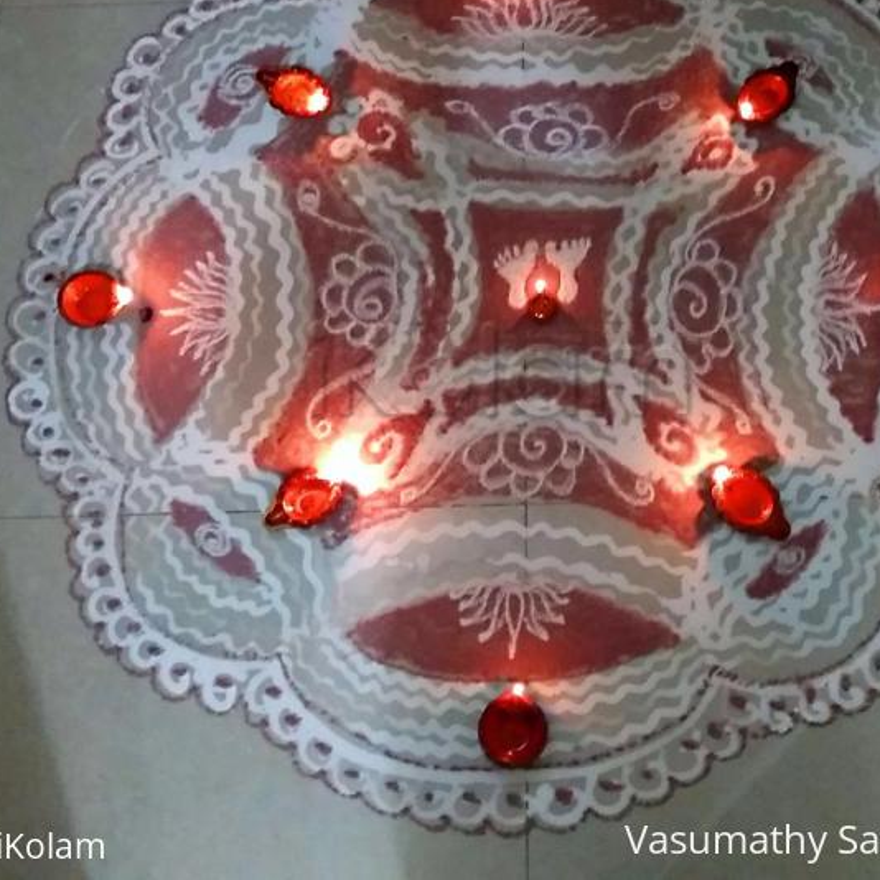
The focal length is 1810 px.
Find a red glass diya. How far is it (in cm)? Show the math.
Position in the image: (513, 729)
Opposite edges: (513, 765), (514, 684)
Size in the image = √((514 − 513)² + (765 − 684)²) = 81 px
Actual size ≈ 8.0 cm
Distance from the camera = focal length × actual size / size in the image = 1810 × 8.0 / 81 = 178.8 cm
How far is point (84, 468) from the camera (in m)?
1.90
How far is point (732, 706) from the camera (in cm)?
181.8
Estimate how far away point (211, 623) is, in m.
1.86
